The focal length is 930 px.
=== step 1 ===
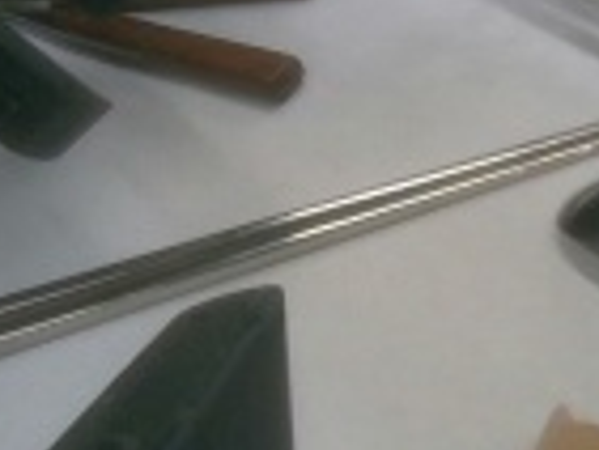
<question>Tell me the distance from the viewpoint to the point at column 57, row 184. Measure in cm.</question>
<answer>30.2cm</answer>
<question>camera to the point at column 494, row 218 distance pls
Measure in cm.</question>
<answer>24.6cm</answer>
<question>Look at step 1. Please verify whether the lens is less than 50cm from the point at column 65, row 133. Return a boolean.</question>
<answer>true</answer>
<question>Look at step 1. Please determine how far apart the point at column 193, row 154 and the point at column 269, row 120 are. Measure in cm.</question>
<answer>2.5cm</answer>
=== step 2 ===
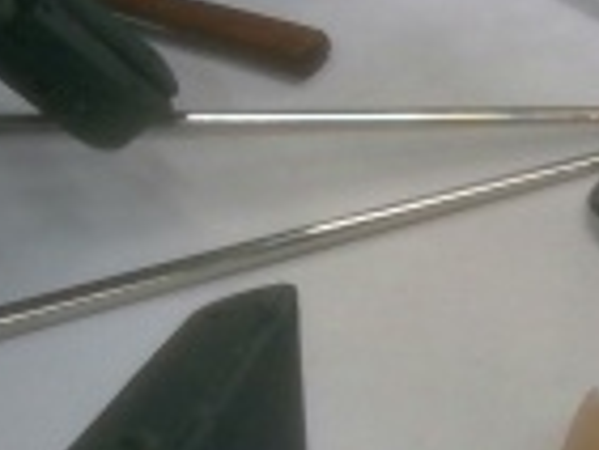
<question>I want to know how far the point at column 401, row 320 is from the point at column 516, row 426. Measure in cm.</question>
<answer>4.1cm</answer>
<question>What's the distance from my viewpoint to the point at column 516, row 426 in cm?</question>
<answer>19.6cm</answer>
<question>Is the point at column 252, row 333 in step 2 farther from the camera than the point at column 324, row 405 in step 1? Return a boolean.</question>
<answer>false</answer>
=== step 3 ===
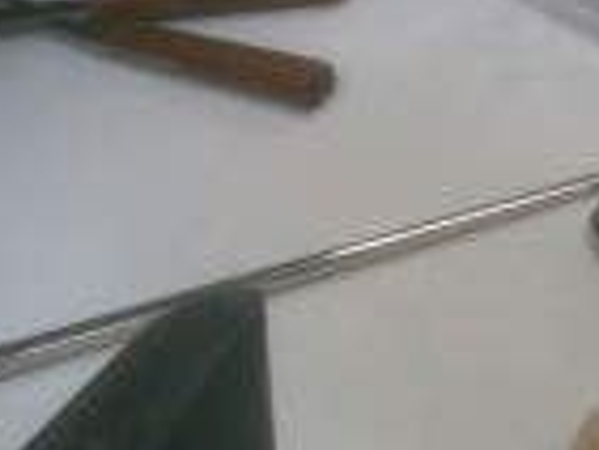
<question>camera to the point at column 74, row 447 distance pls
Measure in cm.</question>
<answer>7.4cm</answer>
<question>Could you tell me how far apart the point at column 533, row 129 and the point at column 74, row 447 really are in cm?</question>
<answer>21.6cm</answer>
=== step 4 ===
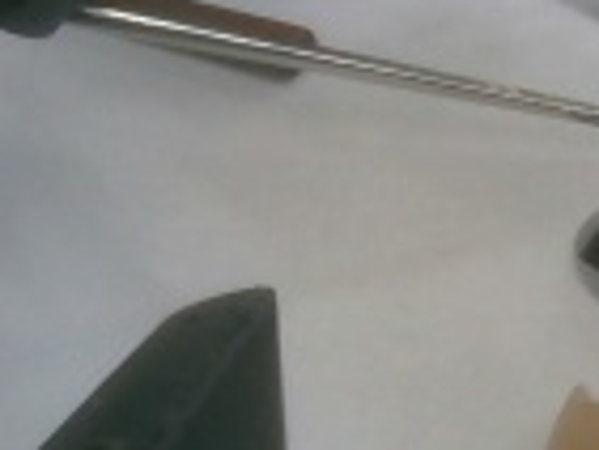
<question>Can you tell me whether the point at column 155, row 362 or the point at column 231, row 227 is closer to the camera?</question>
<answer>the point at column 155, row 362</answer>
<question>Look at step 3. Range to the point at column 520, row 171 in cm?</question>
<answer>25.7cm</answer>
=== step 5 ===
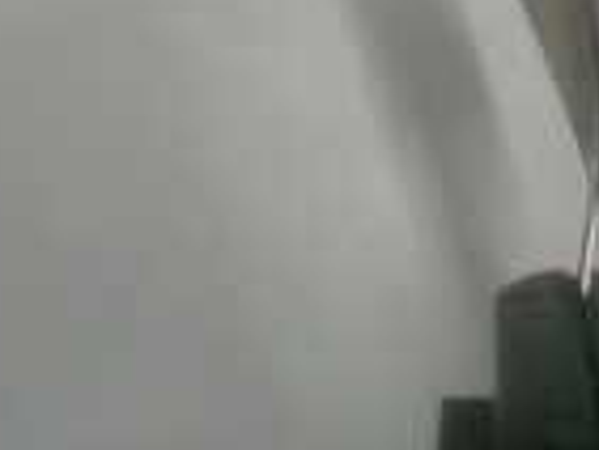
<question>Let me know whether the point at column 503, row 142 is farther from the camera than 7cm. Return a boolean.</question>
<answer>true</answer>
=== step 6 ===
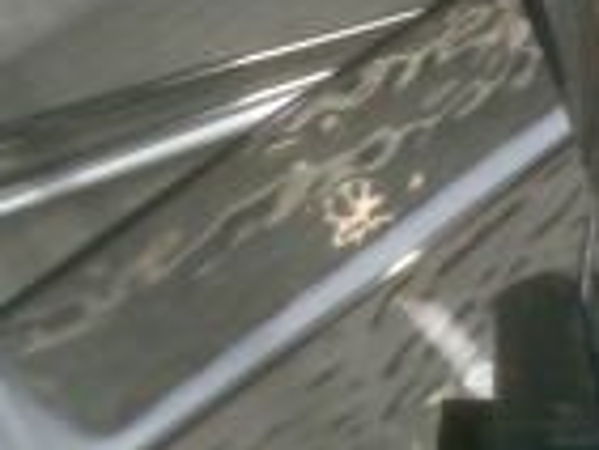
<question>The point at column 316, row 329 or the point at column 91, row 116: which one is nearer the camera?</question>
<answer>the point at column 316, row 329</answer>
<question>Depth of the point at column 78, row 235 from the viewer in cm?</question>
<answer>31.1cm</answer>
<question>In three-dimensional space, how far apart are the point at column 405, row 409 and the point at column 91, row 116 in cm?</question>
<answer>15.6cm</answer>
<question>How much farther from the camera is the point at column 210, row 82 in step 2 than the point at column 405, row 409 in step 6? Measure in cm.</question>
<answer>5.8cm</answer>
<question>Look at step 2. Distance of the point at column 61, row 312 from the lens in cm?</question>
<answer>25.4cm</answer>
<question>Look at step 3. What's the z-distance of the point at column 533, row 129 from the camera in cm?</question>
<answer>26.7cm</answer>
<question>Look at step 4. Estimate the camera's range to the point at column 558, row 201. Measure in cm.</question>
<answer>23.5cm</answer>
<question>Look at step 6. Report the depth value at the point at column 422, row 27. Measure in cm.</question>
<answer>23.0cm</answer>
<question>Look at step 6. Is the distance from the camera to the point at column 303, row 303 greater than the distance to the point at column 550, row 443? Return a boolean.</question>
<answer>true</answer>
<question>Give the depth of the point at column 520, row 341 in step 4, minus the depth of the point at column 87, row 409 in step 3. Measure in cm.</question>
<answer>12.9cm</answer>
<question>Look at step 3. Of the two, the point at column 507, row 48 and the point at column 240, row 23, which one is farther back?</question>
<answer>the point at column 240, row 23</answer>
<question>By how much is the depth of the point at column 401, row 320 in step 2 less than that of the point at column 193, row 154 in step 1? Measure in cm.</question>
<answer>7.2cm</answer>
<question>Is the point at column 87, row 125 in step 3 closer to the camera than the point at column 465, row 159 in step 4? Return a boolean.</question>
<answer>false</answer>
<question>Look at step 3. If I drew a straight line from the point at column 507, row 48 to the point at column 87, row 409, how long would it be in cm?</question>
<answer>24.4cm</answer>
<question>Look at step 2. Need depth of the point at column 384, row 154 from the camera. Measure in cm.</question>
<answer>26.6cm</answer>
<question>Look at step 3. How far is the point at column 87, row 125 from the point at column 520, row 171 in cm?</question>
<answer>15.0cm</answer>
